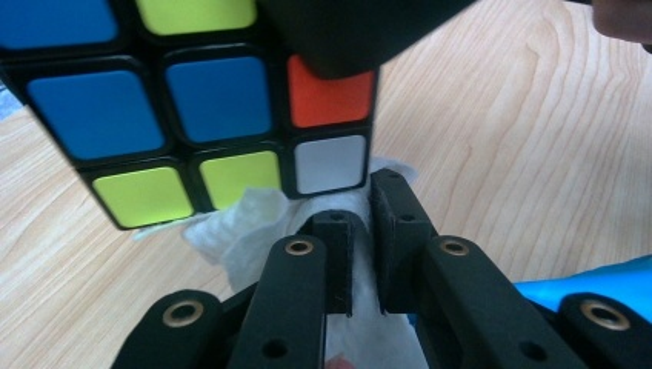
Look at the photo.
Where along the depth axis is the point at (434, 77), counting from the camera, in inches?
around 10.6in
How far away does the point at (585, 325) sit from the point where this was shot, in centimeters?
around 6.2cm
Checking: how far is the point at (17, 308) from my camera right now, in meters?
around 0.184m
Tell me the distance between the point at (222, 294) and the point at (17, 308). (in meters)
around 0.116m
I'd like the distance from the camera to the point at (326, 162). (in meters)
around 0.061m
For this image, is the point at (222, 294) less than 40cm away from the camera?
yes
